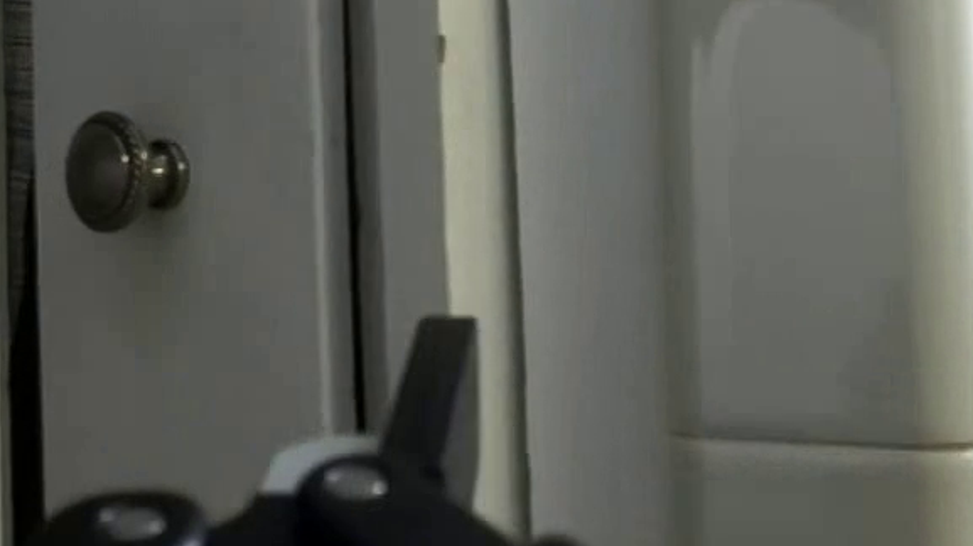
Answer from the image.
- Would the round knob at (129, 171) go between two walls 10 mm apart?
(A) Yes
(B) No
- (B)
